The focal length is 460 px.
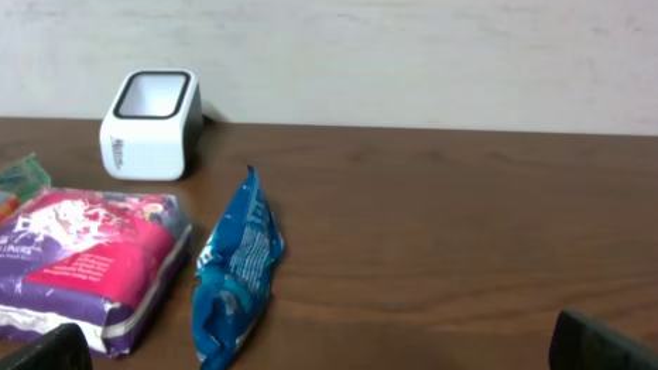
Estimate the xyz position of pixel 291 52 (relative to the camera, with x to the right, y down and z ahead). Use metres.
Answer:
(-0.046, -0.162, 0.566)

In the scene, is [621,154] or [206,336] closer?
[206,336]

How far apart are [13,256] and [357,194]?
0.297m

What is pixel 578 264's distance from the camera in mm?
373

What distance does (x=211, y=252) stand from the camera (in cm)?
30.8

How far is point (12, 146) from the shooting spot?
549 millimetres

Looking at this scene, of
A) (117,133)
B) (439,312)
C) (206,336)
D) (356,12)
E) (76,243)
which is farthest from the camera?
(356,12)

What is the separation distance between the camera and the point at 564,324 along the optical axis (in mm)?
93

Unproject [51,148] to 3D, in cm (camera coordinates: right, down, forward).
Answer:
(-34.1, -4.4, 54.7)

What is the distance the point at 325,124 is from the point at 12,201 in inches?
14.60

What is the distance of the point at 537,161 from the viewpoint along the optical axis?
53.2 cm

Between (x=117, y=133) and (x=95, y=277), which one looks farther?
(x=117, y=133)

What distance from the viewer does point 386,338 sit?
30.7 cm

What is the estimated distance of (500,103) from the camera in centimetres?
58.8

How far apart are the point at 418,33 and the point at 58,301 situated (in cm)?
46.2

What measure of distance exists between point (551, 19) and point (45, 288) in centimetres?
56.3

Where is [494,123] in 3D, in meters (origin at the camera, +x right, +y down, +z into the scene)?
(0.214, -0.079, 0.601)

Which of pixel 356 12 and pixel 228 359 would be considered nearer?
pixel 228 359

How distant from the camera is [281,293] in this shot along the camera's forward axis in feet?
1.123

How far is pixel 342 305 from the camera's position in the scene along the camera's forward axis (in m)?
0.332

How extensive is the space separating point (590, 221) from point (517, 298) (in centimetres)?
14.3

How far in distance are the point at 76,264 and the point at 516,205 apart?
0.381 meters

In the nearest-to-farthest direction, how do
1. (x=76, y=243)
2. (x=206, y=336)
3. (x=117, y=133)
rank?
(x=206, y=336) < (x=76, y=243) < (x=117, y=133)
